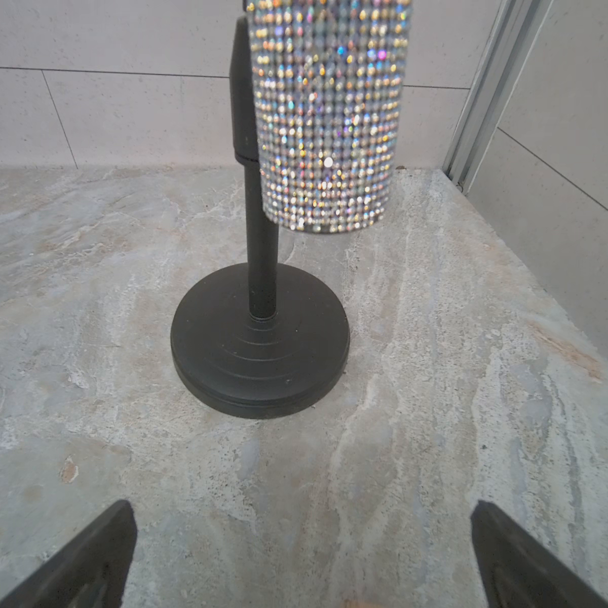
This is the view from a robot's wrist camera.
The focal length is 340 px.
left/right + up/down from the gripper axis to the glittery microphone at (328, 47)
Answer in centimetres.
Move the gripper 0.4 cm to the right and 10.3 cm up.
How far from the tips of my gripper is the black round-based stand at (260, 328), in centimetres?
Around 12.1 cm, I'd say.
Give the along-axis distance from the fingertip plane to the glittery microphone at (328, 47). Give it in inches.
1.0 in from the fingertips.
